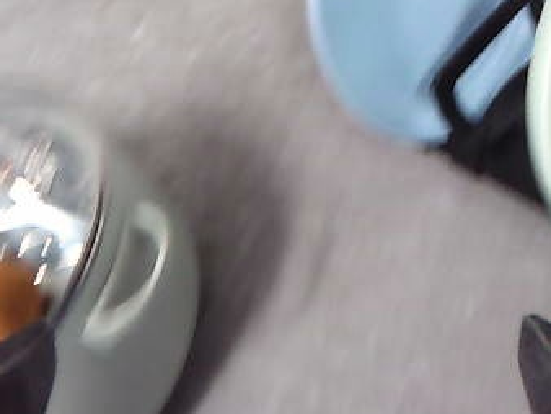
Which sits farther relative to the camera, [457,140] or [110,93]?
[110,93]

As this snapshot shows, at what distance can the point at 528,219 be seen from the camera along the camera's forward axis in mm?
462

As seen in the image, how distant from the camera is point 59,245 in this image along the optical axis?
0.54 metres

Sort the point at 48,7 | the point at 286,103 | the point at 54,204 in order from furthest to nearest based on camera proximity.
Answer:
the point at 48,7 > the point at 286,103 > the point at 54,204

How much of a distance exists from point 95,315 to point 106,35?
1.373 feet

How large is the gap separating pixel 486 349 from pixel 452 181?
0.12 metres

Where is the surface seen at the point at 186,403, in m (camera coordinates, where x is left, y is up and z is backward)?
(0.057, -0.126, -0.483)

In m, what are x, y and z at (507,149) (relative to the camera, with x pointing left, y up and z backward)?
(-0.151, 0.038, -0.475)

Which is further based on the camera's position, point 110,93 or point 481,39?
point 110,93

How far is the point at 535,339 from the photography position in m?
0.12

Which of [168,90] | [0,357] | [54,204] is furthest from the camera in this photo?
[168,90]

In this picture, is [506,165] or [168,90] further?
[168,90]

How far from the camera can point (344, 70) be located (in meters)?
0.43

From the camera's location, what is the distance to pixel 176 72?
2.181ft

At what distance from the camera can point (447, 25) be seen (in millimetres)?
479

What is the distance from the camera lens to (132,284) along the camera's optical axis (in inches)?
16.27

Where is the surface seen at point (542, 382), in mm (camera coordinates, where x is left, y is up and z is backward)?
(-42, -27, -117)

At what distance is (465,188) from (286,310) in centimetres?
14.5

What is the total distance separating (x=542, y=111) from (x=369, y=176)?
8.16 inches

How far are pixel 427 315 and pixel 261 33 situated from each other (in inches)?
12.39

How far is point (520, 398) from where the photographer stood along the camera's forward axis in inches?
16.05

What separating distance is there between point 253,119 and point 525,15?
0.23m

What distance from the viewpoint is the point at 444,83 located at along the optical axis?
450 millimetres
